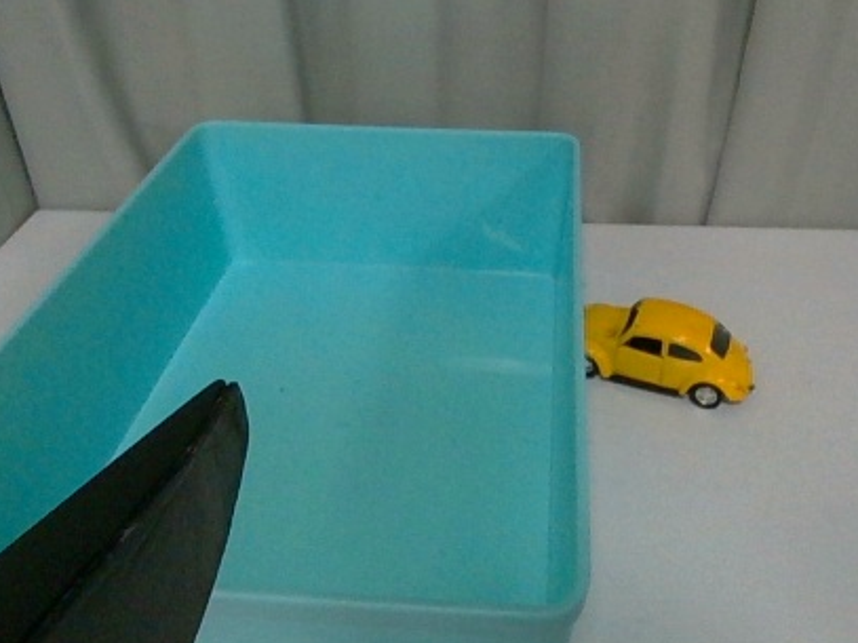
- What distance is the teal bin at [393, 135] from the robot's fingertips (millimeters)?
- 423 millimeters
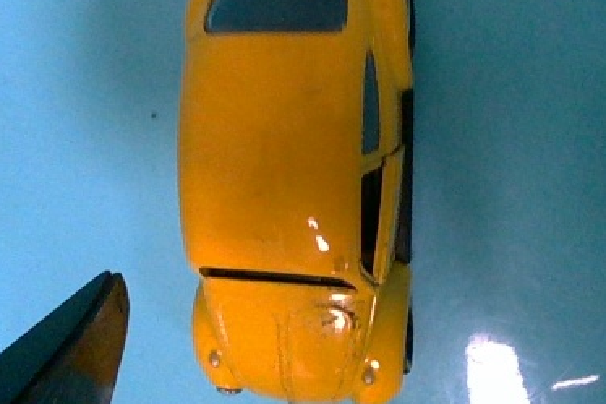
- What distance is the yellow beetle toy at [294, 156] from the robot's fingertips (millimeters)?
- 25 millimeters
